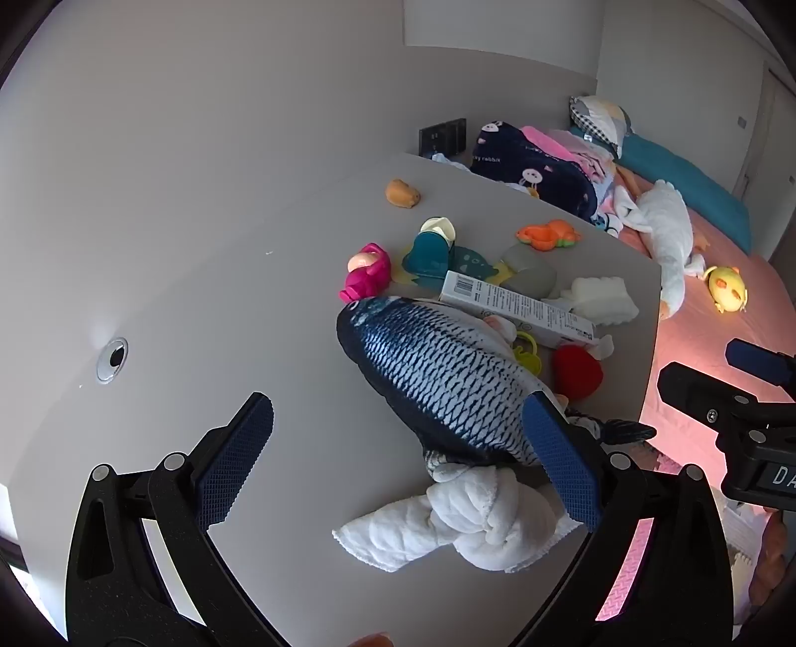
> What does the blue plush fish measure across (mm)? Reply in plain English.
I'd put it at 81 millimeters.
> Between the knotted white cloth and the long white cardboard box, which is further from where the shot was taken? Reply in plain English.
The long white cardboard box, it's more distant.
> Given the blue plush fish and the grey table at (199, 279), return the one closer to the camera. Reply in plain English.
The closer one is the blue plush fish.
